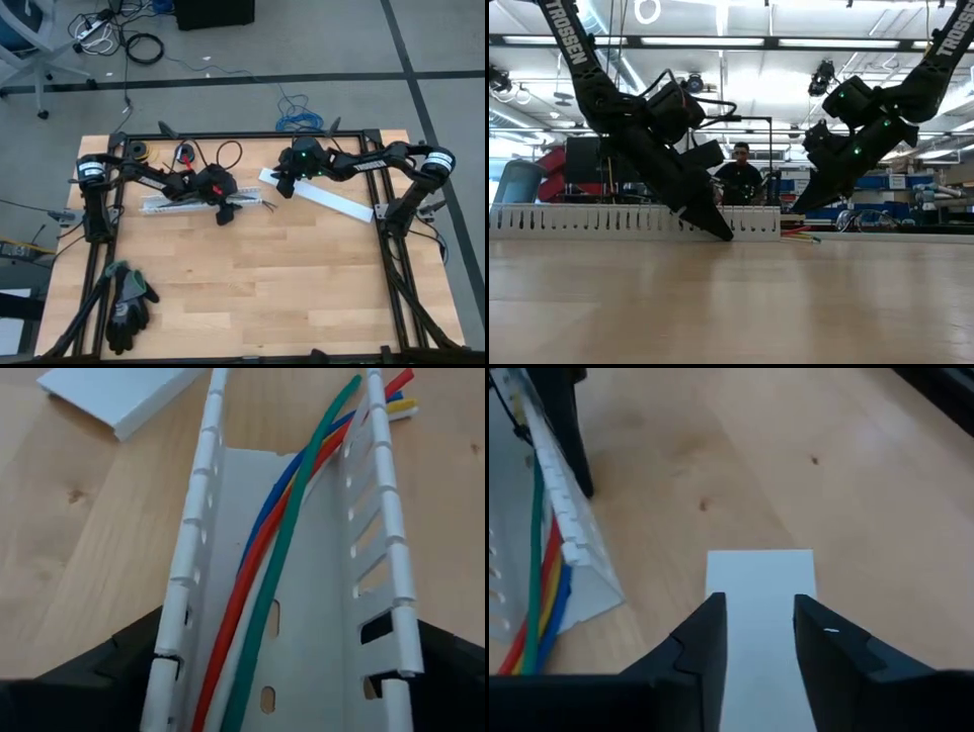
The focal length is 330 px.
Query: How big is the depth gap between the point at column 901, row 408 and the point at column 962, row 541 in centimeters?
Result: approximately 5.0 centimetres
Query: Checking: how far is the point at column 597, row 451 from my camera right now in centimeters?
Result: approximately 21.8 centimetres
Query: Checking: how far is the point at column 514, row 664 from my camera right now in centimeters?
Result: approximately 14.7 centimetres
Query: What depth would a depth sensor at the camera report for the flat white strip at pixel column 760, row 587 in centimeters?
Result: approximately 16.3 centimetres
Query: I'd like to know the distance between the flat white strip at pixel column 760, row 587 and the point at column 948, row 553. Answer in centimeters.
Result: approximately 9.6 centimetres
Query: What distance separates the point at column 602, row 458 from the camera in centimeters?
Result: approximately 21.5 centimetres
Query: is the point at column 948, row 553 further away than 10 centimetres from cam
Answer yes or no.
Result: yes
Query: Tell me how far into the scene the point at column 910, row 664 sits, measured from the camera. Answer in centimeters.
Result: approximately 6.0 centimetres
